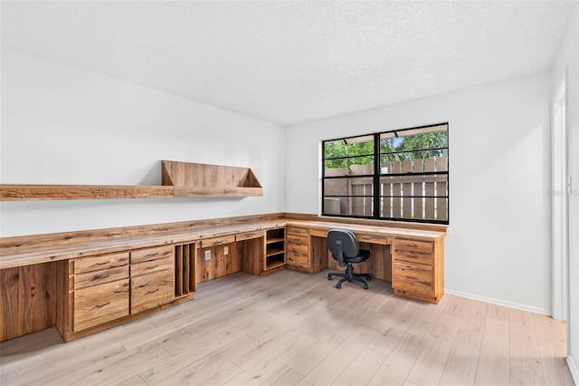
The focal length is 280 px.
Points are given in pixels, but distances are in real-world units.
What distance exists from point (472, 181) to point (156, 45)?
12.5 ft

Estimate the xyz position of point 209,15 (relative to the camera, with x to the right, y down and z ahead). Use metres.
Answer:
(-0.60, -1.33, 2.10)

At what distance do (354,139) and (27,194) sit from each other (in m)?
4.26

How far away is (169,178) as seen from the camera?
353cm

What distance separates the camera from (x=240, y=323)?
2.82m

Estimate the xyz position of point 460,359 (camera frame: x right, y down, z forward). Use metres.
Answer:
(1.36, 1.32, 2.23)

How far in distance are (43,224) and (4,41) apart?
1.65 metres

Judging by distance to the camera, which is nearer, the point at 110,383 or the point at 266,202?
the point at 110,383

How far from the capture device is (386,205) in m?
4.46

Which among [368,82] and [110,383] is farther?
[368,82]

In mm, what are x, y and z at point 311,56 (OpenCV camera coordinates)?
(216, -1329, 2729)

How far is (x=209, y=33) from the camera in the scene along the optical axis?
2.33m

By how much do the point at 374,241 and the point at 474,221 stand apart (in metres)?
1.23

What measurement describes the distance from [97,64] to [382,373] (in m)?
3.85

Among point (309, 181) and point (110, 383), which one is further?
point (309, 181)

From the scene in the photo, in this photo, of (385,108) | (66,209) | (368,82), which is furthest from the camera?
(385,108)

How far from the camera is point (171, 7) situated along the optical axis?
6.59 ft

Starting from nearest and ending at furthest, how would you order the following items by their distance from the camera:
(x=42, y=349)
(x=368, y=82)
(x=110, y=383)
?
(x=110, y=383) < (x=42, y=349) < (x=368, y=82)

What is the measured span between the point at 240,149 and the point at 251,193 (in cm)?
81

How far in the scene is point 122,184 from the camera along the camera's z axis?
3279 mm

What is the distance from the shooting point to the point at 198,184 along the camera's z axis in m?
4.00

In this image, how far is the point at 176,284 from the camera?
3.32 metres

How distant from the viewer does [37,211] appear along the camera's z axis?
2.67 meters
